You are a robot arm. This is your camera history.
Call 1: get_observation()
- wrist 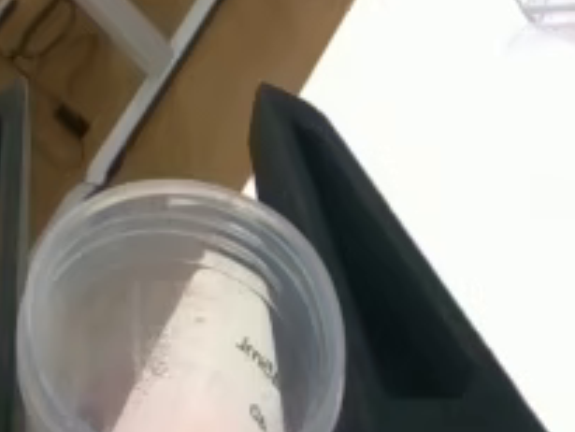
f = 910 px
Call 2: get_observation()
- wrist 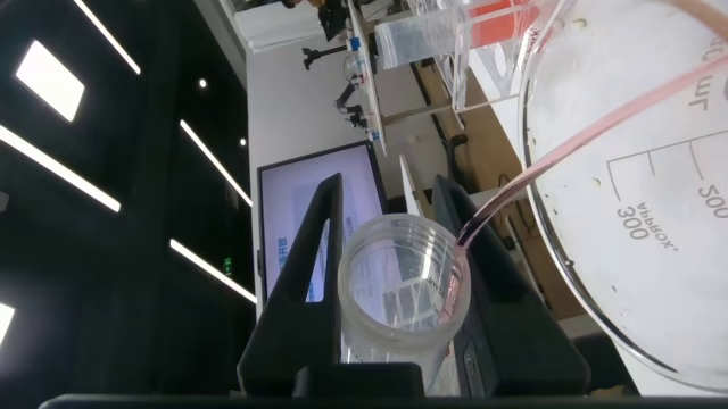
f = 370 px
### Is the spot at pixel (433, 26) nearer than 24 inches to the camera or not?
yes

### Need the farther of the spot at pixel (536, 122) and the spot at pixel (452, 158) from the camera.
The spot at pixel (452, 158) is farther.

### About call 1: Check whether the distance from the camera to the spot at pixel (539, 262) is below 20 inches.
yes

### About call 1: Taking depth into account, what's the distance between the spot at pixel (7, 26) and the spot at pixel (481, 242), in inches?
The distance is about 95.4 inches.

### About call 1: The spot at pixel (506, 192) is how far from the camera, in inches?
I'd say 14.0 inches.

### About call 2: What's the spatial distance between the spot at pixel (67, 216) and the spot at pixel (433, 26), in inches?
Roughly 148.8 inches.

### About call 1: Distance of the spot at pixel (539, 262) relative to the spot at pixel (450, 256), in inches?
1.2 inches

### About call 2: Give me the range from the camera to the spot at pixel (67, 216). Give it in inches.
Roughly 120.9 inches from the viewpoint.

